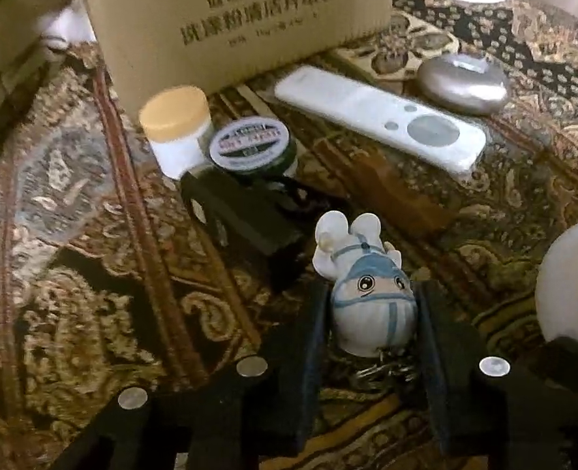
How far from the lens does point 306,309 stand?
113mm

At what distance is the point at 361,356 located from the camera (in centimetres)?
11.5

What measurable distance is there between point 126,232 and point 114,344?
65 mm

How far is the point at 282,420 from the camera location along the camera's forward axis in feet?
0.248

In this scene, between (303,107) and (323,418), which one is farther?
(303,107)

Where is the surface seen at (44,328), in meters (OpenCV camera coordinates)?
(-0.128, 0.050, 0.176)

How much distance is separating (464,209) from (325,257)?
0.292 ft

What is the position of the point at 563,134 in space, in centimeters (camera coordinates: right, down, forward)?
(16.9, -6.1, 20.0)

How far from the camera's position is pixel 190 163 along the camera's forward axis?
217mm

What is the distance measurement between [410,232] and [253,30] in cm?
17.5

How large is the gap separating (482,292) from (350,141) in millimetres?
115

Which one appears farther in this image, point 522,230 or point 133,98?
point 133,98

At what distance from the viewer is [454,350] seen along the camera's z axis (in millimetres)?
86

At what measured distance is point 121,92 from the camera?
0.232 m

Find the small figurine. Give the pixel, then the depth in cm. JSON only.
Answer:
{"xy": [370, 302], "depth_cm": 11.1}

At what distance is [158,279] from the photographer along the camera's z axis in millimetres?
185

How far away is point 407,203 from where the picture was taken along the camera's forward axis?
0.188 m

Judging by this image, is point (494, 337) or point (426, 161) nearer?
point (494, 337)
